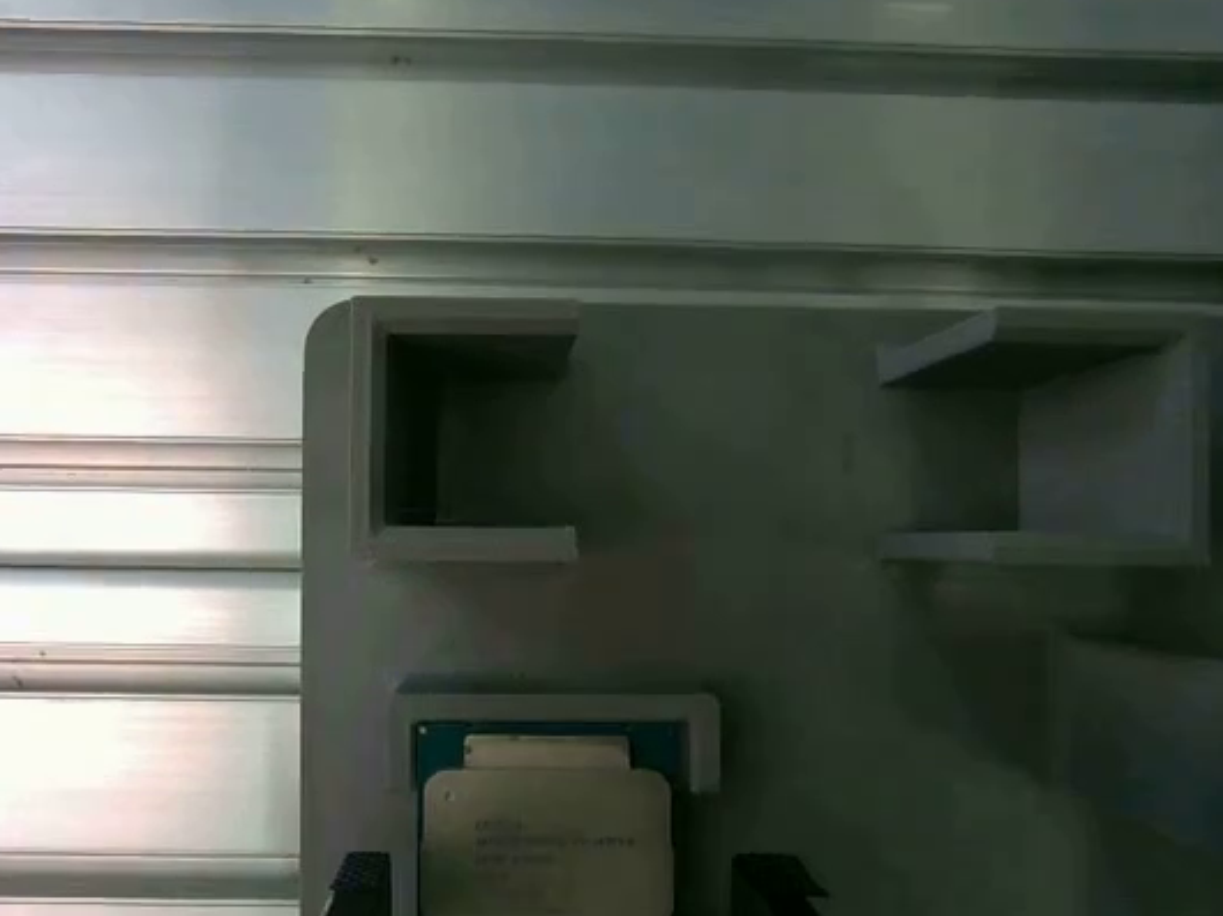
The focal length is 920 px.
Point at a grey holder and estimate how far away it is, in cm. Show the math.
Location: (1113, 391)
Edge pixels: (1043, 312), (1043, 564)
Apparent size = 564 - 312 = 252 px
Real size: about 3.7 cm
Distance from the camera = focal length * real size / apparent size = 920 * 3.7 / 252 = 13.5 cm
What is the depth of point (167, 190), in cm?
17.4
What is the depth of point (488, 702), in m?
0.158
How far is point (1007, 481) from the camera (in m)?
0.169
